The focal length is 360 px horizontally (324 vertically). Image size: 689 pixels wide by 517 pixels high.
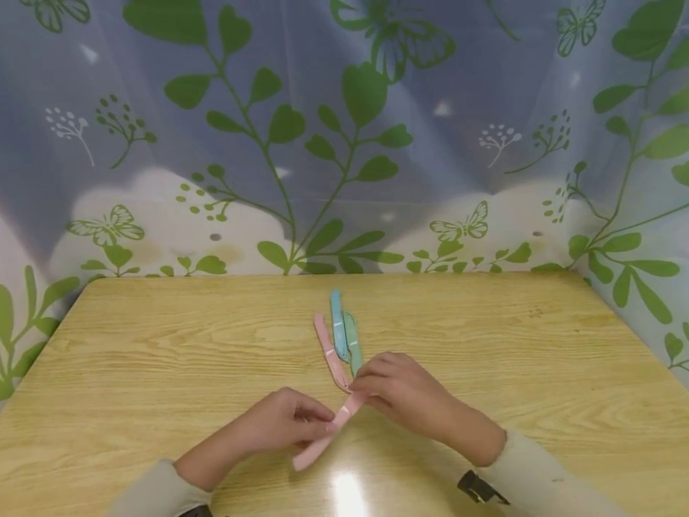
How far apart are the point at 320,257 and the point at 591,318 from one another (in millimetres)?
526

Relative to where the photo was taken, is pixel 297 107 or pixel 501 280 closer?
pixel 297 107

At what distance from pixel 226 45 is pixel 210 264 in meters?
0.41

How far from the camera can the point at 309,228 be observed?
0.63m

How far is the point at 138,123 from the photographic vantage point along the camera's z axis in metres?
0.48

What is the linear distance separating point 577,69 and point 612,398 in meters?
0.53

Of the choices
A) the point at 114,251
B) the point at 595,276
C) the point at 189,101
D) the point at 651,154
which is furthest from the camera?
the point at 595,276

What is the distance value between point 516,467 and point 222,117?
549 millimetres

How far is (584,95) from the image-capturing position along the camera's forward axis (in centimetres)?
50.8

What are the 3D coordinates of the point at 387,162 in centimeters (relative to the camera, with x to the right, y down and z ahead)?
(6.2, -15.3, 51.9)

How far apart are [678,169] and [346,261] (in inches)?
20.85

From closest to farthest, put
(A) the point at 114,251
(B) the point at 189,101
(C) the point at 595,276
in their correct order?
1. (B) the point at 189,101
2. (A) the point at 114,251
3. (C) the point at 595,276

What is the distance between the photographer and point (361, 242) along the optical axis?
26.47 inches

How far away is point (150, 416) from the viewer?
0.49m

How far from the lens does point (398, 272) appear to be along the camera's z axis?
0.74 m

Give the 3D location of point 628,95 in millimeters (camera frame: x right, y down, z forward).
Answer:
(419, -267, 523)

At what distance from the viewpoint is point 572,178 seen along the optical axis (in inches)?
23.71

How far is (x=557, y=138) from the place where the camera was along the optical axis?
0.51 m

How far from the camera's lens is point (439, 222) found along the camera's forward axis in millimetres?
629

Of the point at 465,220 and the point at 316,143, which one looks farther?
the point at 465,220

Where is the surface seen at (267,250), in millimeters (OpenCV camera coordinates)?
(-140, -17, 664)

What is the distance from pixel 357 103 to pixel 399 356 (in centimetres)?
35.6

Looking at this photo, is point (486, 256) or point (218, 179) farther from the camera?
point (486, 256)
